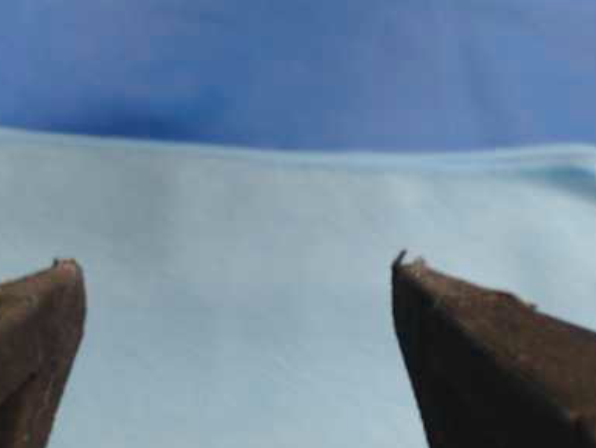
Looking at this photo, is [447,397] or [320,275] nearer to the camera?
[447,397]

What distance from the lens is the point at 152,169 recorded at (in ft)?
1.21

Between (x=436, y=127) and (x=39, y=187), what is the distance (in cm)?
15.3

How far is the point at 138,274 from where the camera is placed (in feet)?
1.11

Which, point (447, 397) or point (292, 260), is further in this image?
point (292, 260)

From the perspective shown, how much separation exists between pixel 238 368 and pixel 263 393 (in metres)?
0.01

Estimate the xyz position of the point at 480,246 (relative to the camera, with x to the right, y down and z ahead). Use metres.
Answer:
(0.064, 0.008, 0.348)

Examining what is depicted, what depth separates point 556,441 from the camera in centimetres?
8.8

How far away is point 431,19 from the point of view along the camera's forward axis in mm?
424

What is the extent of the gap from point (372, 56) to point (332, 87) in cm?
2.5

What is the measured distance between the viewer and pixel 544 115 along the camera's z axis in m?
0.39

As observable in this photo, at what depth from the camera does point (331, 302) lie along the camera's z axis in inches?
13.05

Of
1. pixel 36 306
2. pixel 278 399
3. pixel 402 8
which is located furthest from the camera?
pixel 402 8

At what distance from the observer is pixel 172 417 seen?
0.31 metres

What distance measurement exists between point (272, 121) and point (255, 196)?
39 millimetres

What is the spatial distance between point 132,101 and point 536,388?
1.034 feet

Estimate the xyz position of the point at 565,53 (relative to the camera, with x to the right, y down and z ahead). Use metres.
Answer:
(0.110, -0.070, 0.413)

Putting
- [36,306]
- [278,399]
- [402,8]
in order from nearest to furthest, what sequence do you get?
[36,306] < [278,399] < [402,8]

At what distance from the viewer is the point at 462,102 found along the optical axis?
1.290 feet

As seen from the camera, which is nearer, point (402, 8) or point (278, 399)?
point (278, 399)

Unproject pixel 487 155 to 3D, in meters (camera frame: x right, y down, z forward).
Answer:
(0.071, -0.026, 0.376)

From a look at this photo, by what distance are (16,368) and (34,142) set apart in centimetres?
27.1

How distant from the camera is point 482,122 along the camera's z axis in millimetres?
387
